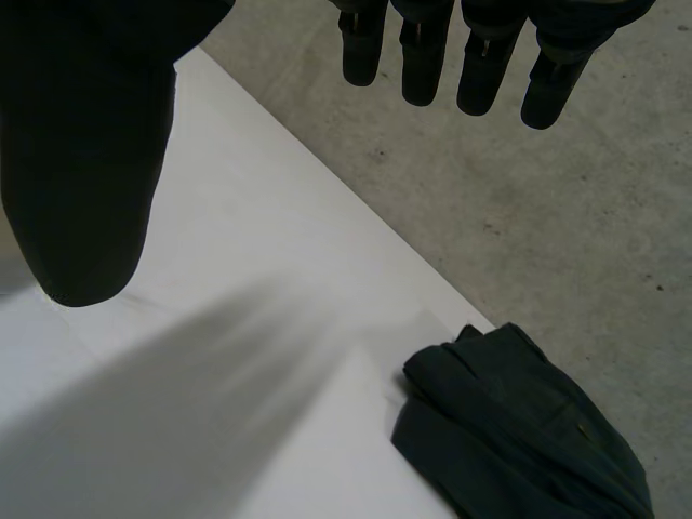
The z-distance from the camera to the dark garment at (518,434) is 32 cm.
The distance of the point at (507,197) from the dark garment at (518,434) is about 41 cm.
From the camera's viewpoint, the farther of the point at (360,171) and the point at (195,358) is the point at (360,171).
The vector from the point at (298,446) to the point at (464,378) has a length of 16 cm.
